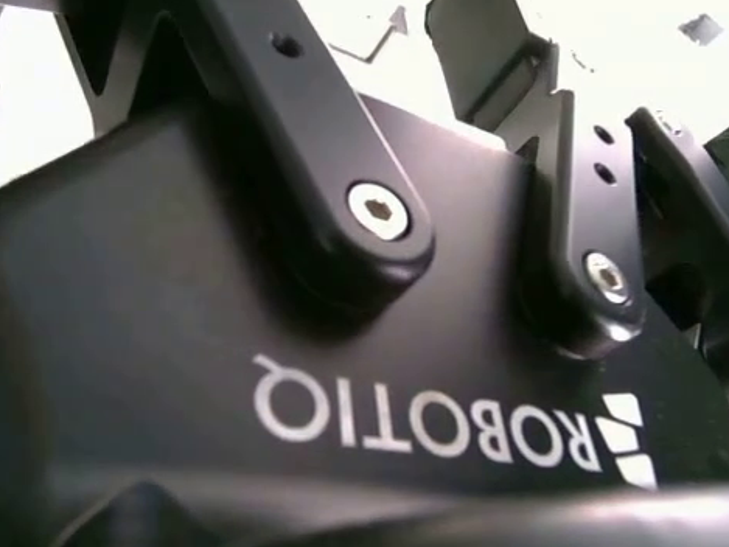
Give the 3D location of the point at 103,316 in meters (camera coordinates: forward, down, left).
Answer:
(0.061, 0.004, 0.026)

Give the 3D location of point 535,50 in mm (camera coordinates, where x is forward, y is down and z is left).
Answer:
(133, -48, -37)

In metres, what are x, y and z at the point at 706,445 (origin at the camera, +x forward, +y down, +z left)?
(0.090, 0.025, -0.050)

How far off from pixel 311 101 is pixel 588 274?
0.045 m

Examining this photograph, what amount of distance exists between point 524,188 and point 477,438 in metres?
0.048

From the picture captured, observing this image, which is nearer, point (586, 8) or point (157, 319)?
point (157, 319)

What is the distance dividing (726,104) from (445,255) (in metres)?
0.128

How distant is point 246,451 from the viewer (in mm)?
60

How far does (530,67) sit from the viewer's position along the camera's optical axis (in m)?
0.133

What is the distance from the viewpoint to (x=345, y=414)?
0.067 m

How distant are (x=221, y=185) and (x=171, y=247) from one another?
0.012 m

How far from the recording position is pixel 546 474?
2.91 inches

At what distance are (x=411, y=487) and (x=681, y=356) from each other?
58 millimetres

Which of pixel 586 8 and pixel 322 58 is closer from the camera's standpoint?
pixel 322 58

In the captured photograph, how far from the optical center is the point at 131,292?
6.4 cm

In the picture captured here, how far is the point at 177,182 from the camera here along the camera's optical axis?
0.074 metres

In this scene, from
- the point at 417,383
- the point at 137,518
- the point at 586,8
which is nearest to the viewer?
the point at 137,518

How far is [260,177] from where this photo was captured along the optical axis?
78 mm

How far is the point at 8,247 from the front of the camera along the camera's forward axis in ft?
0.199

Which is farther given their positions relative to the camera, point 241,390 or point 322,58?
point 322,58

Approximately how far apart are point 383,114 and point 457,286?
0.032 m

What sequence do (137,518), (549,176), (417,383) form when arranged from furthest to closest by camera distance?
(549,176), (417,383), (137,518)

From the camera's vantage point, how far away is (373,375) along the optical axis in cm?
7.1
